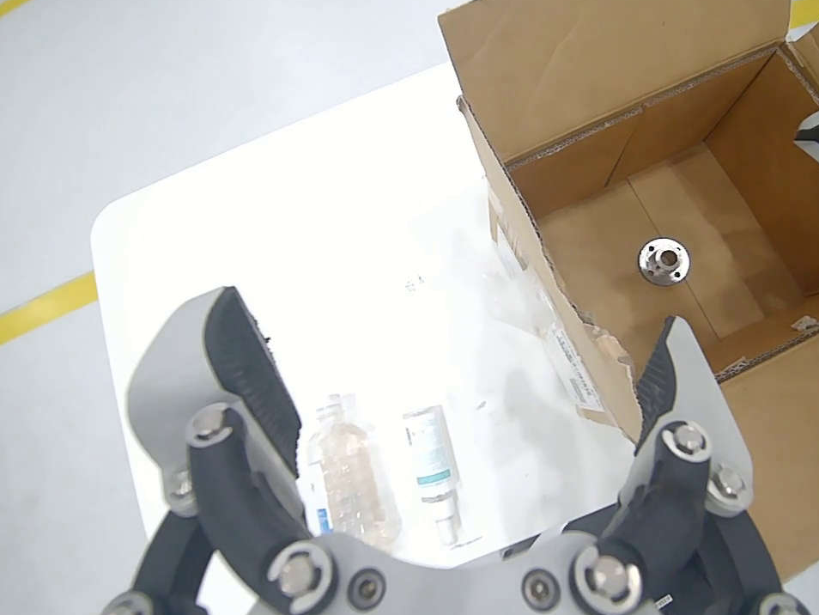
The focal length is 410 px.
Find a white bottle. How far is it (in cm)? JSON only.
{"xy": [426, 427], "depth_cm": 43.8}
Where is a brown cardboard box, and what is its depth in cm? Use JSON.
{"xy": [635, 96], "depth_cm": 35.0}
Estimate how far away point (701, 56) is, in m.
0.343
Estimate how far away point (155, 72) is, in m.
1.221
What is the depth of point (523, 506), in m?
0.448
